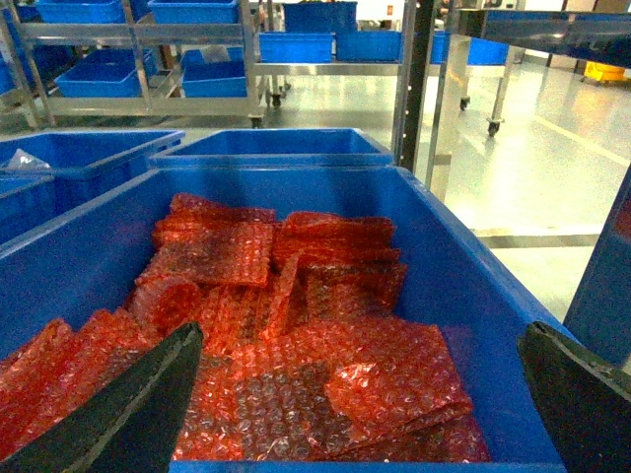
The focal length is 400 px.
[INFO] depth of pixel (178, 148): 66cm.
[INFO] extra depth of pixel (440, 115) over pixel (161, 396): 71cm.
[INFO] estimated depth of pixel (54, 395): 26cm.
[INFO] direct distance pixel (440, 115)–pixel (161, 396): 81cm.
[INFO] depth of pixel (446, 381): 27cm.
[INFO] pixel (297, 375) z distance from camera: 27cm.
[INFO] camera range to pixel (241, 406): 25cm.
